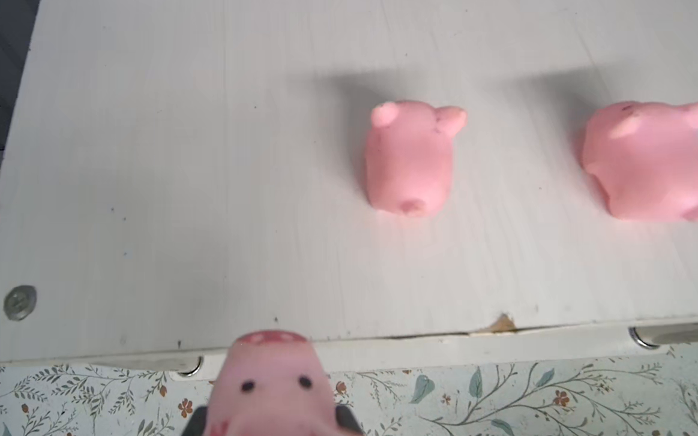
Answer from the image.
How far away from the viewer does pixel (507, 298) sit in centimetres? Reply in plain English.
It's roughly 15.9 cm from the lens.
Checking: how far is pixel (454, 237) from my camera right now in centimetres? Reply in plain English.
It's 16.5 cm away.
Work out how far pixel (667, 289) is from the camera's viewpoint. Measure in centimetres. Reply in plain English.
Somewhere near 17.0 cm.
Looking at this photo, what's the depth of pixel (209, 349) in centimetres? Reply in plain English.
13.7 cm.
